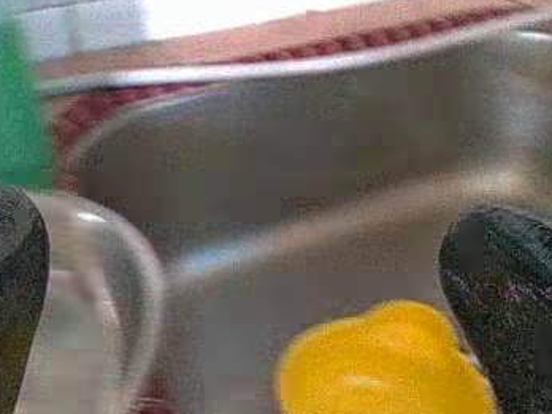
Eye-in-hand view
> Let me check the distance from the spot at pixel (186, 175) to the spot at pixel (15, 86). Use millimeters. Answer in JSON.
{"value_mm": 171}
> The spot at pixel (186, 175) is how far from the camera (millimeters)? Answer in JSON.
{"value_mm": 428}
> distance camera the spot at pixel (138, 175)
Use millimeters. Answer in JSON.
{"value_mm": 401}
